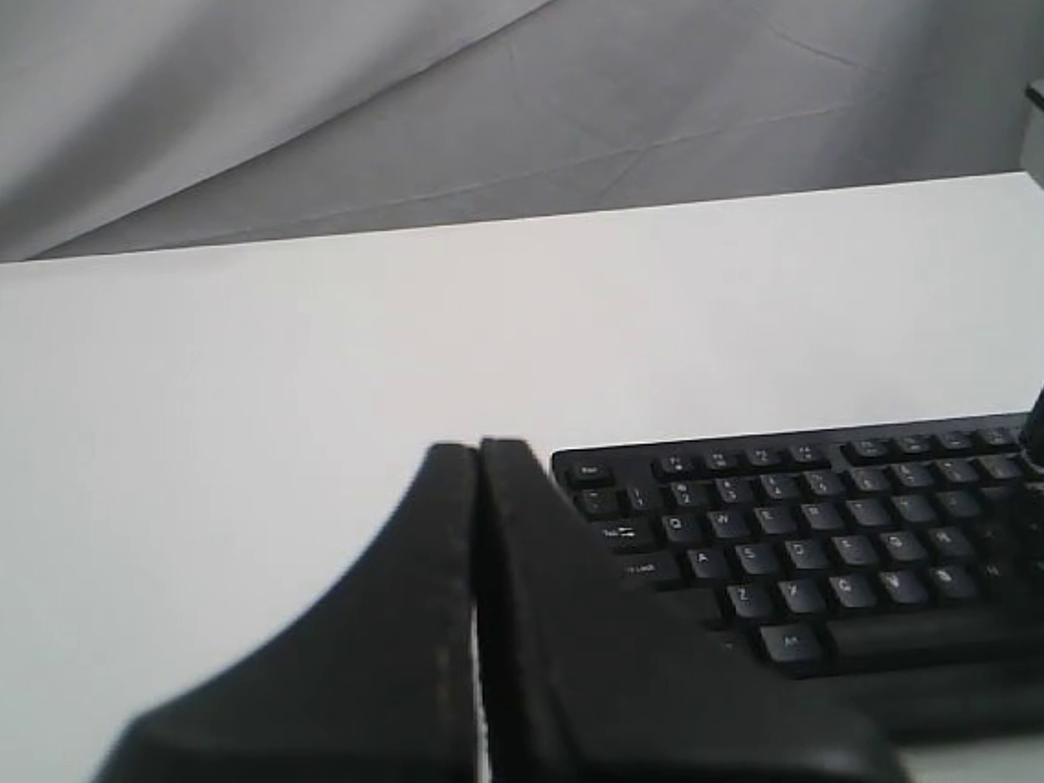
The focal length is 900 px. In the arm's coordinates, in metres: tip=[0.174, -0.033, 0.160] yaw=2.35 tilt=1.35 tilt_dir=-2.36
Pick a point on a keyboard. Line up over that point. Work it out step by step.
Keyboard: pixel (804, 545)
Going straight down, the gripper lands: below the image
Offset right in the image ≈ 0.122 m
Offset up in the image ≈ 0.158 m
Image right, in the arm's axes = (cos(yaw), sin(yaw)) = (cos(2.35), sin(2.35)) = (-0.703, 0.711)
Image up, in the arm's axes = (-sin(yaw), cos(yaw)) = (-0.711, -0.703)
Move = offset right * image right + offset up * image up = 0.122 * (-0.703, 0.711) + 0.158 * (-0.711, -0.703) = (-0.198, -0.024) m
Target = tip + move = (0.174, -0.033) + (-0.198, -0.024) = (-0.024, -0.057) m
Length of the move = sqrt((-0.198)^2 + (-0.024)^2) = 0.199 m
Lined up already (within 0.02 m)? 0.199 >= 0.02, so no
